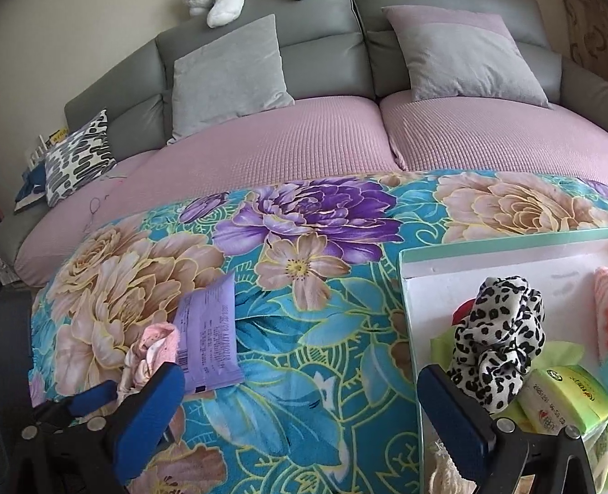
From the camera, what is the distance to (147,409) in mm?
69

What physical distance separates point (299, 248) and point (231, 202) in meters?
0.148

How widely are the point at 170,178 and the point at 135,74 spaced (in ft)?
2.892

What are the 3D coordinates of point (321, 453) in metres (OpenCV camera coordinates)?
(0.011, 0.119, 0.130)

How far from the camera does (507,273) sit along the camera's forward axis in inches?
7.12

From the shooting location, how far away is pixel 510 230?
0.216 metres

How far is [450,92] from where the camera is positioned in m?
0.539

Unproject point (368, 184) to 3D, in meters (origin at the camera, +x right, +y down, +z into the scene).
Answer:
(0.076, -0.075, 0.319)

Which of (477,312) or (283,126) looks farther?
(283,126)

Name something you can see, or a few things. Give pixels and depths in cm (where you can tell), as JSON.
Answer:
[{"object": "cloth", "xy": [148, 352], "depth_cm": 16.3}, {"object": "pink mattress", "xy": [293, 143], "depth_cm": 47.4}, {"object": "teal box", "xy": [411, 325]}, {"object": "purple pack", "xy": [212, 339], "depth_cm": 18.9}, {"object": "patterned pillow", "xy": [80, 162], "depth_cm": 85.4}, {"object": "leopard-print scrunchie", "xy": [497, 339], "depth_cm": 10.2}]

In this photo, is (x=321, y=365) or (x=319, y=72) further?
(x=319, y=72)

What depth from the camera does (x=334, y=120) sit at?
0.537m

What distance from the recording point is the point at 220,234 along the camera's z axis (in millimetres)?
314

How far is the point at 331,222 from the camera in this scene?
28.1 centimetres

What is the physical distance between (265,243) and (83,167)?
109.7 centimetres

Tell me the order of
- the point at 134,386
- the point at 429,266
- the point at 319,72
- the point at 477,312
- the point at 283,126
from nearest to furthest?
the point at 477,312 → the point at 134,386 → the point at 429,266 → the point at 283,126 → the point at 319,72

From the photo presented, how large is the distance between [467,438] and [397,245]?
0.189m

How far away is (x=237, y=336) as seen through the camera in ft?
0.672
